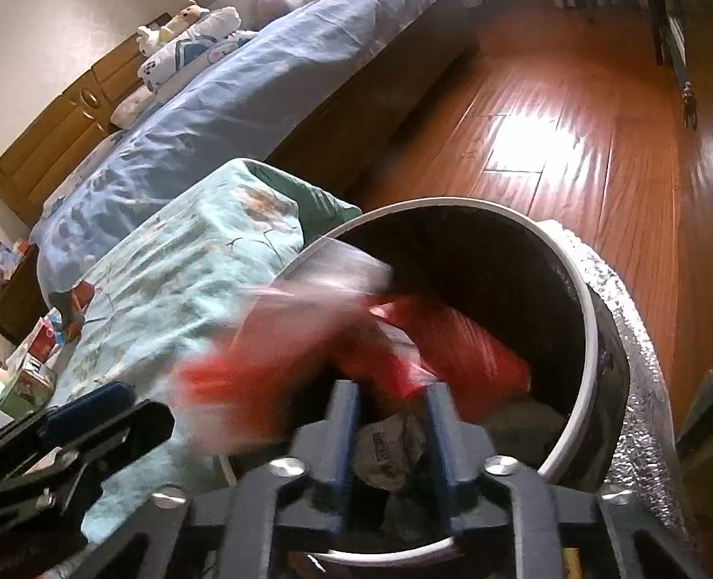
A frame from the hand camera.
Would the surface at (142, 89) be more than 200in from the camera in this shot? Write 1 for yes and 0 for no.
0
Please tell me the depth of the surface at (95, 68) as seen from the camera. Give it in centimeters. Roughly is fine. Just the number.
196
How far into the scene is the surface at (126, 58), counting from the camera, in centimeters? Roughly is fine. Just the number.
211
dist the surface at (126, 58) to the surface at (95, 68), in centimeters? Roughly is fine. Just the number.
26
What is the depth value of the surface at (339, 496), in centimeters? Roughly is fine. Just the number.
7
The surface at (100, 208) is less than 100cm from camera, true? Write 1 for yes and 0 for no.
1
